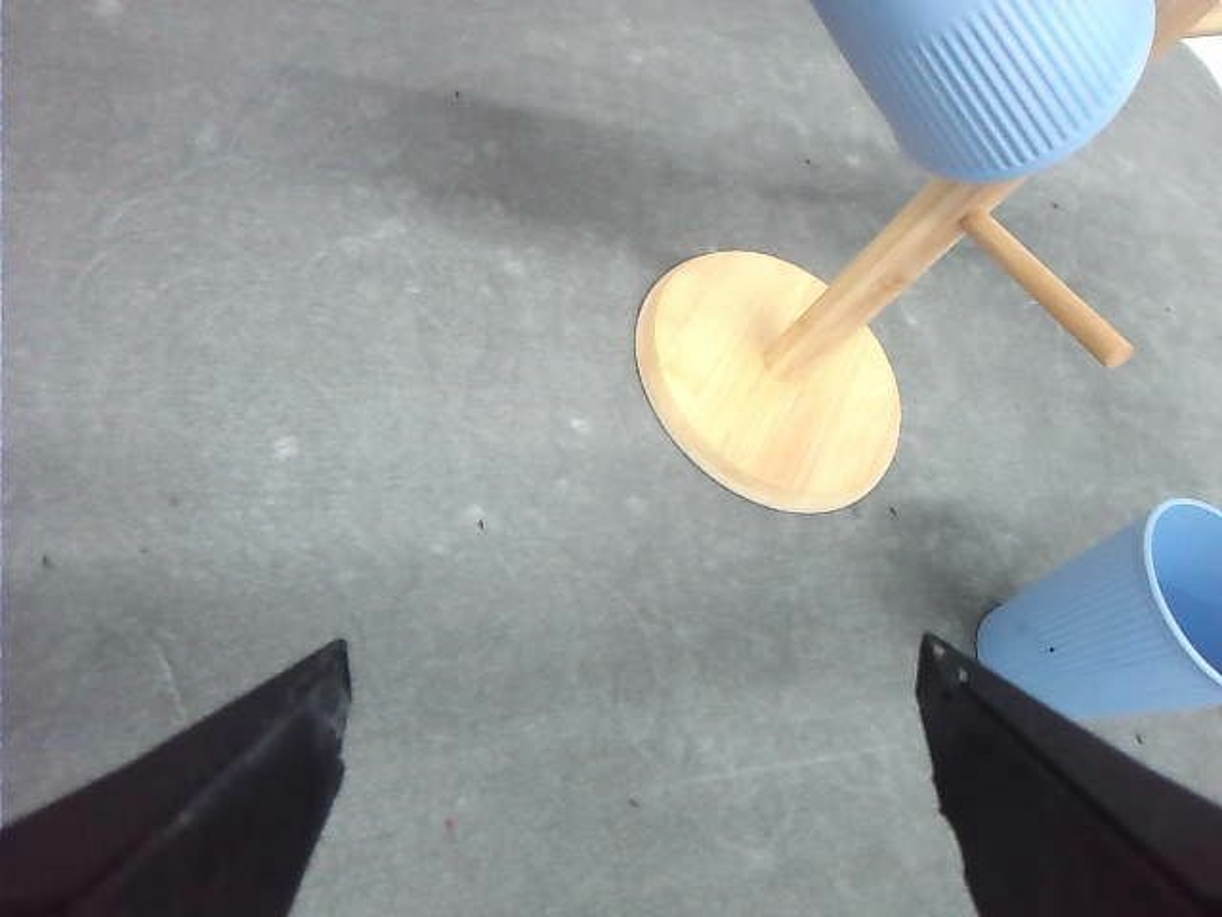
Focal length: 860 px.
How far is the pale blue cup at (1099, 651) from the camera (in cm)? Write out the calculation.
Real span ≈ 7.5 cm
Endpoints: (1099, 543), (1099, 715)
Apparent span = 715 - 543 = 172 px
Depth = focal length × real span / apparent span = 860 × 7.5 / 172 = 37.5 cm
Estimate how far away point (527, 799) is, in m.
0.311
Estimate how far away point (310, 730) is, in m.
0.108
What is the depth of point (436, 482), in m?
0.353
